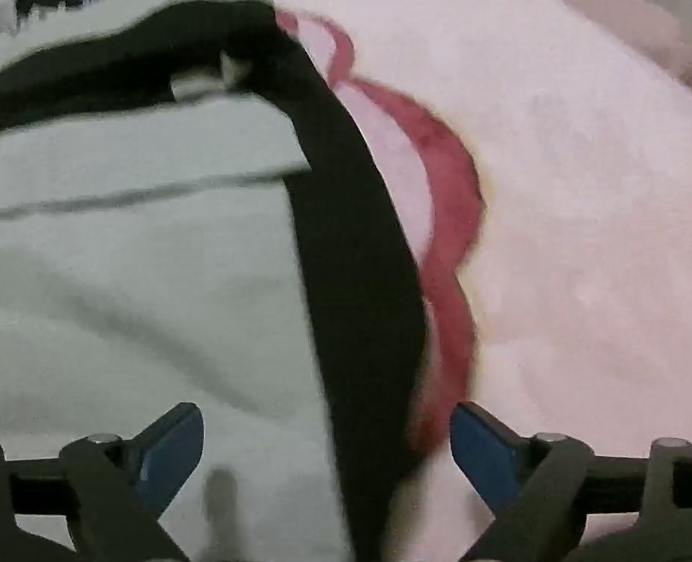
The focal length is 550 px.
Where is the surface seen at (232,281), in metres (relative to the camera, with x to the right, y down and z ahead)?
(-0.045, 0.000, 0.218)

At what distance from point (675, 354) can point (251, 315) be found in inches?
6.82

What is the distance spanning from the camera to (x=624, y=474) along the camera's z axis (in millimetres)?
81

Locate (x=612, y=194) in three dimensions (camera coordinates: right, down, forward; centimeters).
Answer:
(14.6, -4.7, 27.6)

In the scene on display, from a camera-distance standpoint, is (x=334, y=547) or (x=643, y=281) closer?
(x=334, y=547)

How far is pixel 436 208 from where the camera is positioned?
0.902ft

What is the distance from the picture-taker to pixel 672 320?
0.694ft

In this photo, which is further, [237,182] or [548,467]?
[237,182]

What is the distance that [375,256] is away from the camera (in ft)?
0.758

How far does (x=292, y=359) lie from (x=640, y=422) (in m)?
0.131

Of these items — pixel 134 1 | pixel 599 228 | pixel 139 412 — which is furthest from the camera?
pixel 134 1

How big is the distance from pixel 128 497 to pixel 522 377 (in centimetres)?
16.0

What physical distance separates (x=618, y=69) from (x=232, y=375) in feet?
1.306

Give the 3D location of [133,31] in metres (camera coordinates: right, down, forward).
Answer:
(-0.164, -0.195, 0.377)

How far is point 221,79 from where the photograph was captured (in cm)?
35.3

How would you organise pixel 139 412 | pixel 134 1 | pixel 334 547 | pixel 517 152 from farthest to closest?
1. pixel 134 1
2. pixel 517 152
3. pixel 139 412
4. pixel 334 547

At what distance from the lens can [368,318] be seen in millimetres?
208

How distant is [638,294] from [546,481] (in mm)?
177

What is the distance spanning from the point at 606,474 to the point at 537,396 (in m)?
0.113

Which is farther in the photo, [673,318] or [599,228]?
[599,228]

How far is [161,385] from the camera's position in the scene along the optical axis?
0.616 ft

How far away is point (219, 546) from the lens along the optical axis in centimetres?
14.7

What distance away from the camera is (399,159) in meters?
0.307
